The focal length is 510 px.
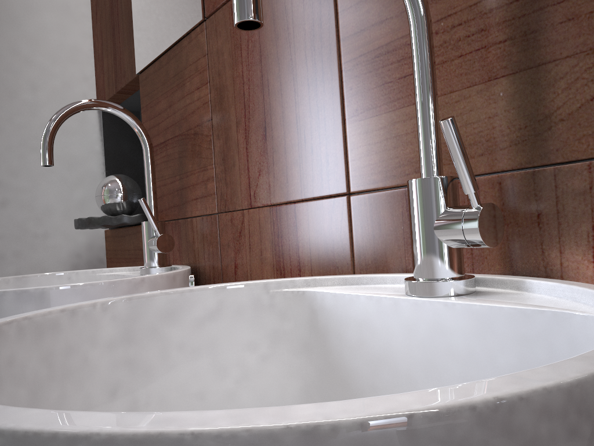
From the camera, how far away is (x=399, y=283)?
0.49 m

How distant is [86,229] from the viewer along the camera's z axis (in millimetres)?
1220

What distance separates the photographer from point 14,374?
0.36 m

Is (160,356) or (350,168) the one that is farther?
(350,168)

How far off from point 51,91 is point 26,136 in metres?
0.13

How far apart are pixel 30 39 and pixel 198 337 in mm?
1097

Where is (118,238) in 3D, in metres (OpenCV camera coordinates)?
(-0.43, 0.04, 1.25)

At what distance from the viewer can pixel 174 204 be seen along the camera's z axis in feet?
3.20

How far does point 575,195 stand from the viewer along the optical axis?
384mm

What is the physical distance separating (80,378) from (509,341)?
1.09 feet

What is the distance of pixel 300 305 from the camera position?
1.70 feet

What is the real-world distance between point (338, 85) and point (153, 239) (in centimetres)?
47

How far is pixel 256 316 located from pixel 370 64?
291 mm

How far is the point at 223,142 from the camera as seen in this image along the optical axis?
0.81 m

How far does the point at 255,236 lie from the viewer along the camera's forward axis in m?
0.75

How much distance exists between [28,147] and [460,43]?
112cm

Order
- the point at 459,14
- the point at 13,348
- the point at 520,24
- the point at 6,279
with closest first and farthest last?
the point at 13,348 → the point at 520,24 → the point at 459,14 → the point at 6,279

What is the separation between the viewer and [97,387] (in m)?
0.43

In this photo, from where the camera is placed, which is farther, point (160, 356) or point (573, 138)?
point (160, 356)

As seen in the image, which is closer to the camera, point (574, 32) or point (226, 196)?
point (574, 32)

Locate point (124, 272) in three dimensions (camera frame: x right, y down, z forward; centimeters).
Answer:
(-34, 10, 103)

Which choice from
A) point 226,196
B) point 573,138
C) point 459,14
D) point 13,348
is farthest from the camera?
point 226,196

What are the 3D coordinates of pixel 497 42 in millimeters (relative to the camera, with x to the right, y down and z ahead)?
(167, -151, 429)
